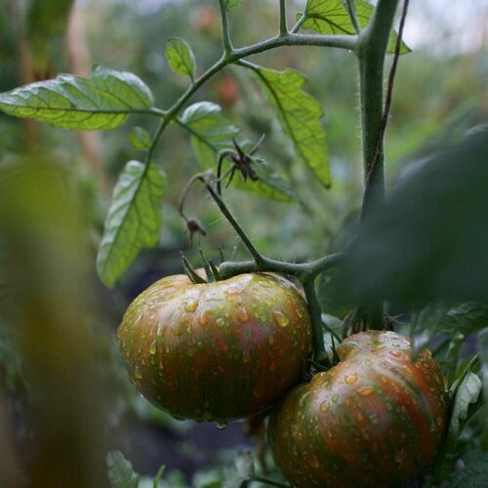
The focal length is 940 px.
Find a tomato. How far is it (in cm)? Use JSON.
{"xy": [216, 345], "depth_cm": 37.7}
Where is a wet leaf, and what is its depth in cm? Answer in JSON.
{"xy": [131, 220], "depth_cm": 50.1}
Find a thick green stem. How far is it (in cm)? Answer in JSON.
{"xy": [281, 267], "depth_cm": 41.4}
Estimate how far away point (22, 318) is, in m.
0.306
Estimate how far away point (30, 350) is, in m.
0.309
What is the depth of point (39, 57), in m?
0.630
